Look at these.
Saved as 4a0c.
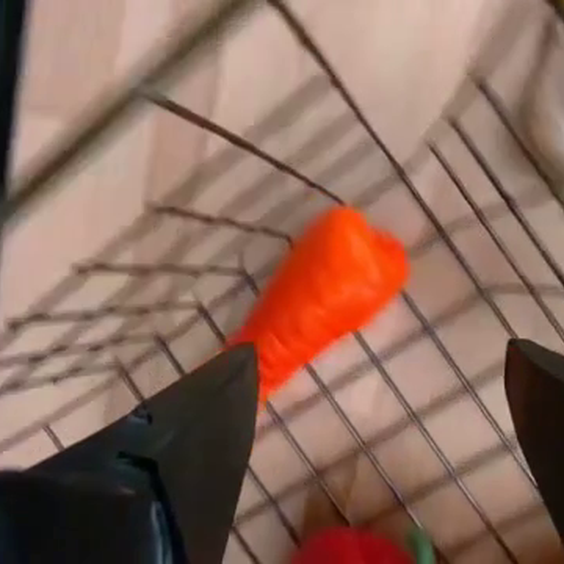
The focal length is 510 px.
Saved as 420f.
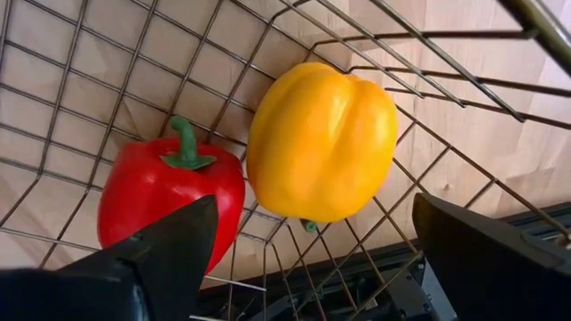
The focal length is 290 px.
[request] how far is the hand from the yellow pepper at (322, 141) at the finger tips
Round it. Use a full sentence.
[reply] The yellow pepper at (322, 141) sits 4 cm from the gripper's fingertips.
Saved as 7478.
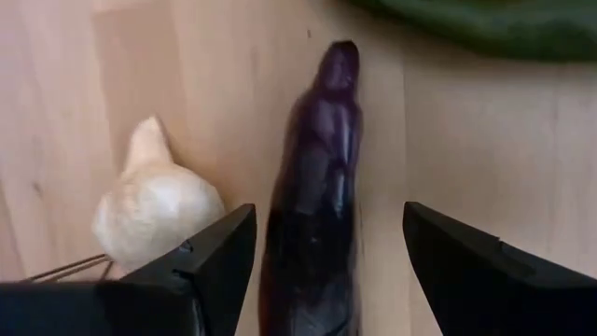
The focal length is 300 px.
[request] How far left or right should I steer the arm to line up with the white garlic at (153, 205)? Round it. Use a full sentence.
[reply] The lateral offset of the white garlic at (153, 205) from the gripper fingertips is 6 cm left.
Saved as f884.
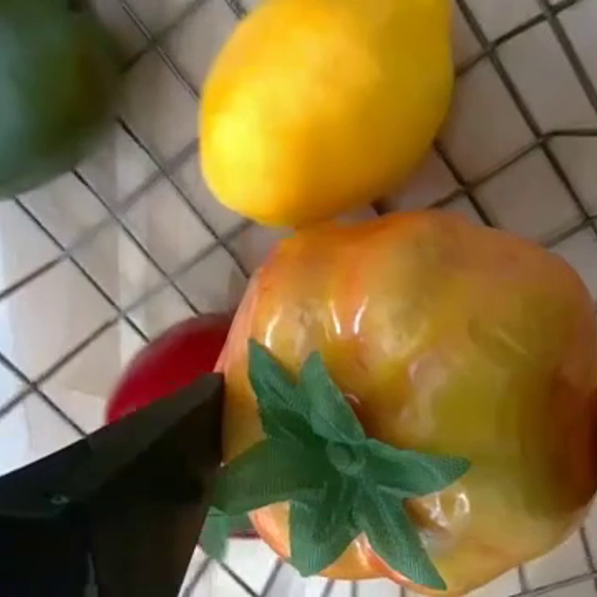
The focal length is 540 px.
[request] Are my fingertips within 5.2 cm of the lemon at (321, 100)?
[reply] nope
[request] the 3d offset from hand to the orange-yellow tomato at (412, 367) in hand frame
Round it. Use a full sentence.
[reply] Along the gripper's own axes, the orange-yellow tomato at (412, 367) is offset from the fingertips by 0 cm left, 2 cm up and 2 cm back.
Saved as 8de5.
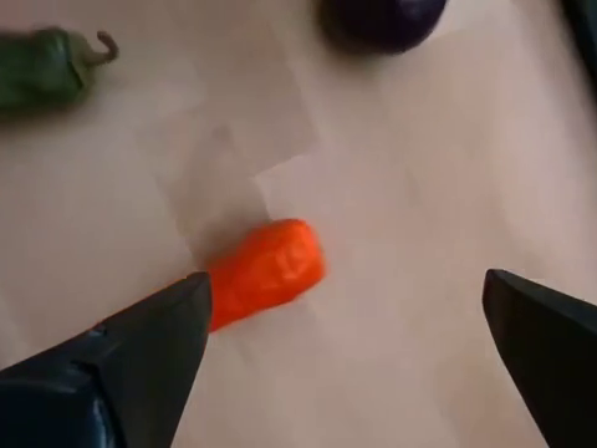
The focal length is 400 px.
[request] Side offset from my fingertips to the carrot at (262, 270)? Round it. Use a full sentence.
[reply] With respect to the gripper tips, the lateral displacement of the carrot at (262, 270) is 3 cm left.
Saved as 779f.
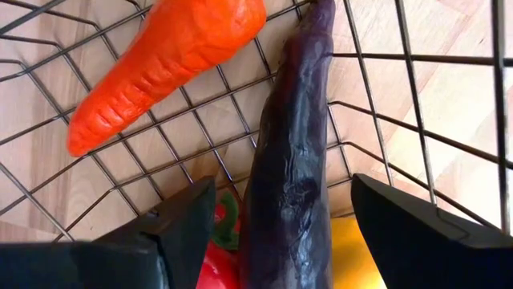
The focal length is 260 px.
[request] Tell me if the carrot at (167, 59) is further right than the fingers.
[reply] nope
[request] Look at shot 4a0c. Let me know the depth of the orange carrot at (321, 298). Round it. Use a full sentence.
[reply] Seen from the camera, the orange carrot at (321, 298) lies at a depth of 17 cm.
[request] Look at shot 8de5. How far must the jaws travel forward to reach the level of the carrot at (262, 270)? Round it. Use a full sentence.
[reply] Measured along the approach axis, the fingertips are short of the carrot at (262, 270) by 8 cm.
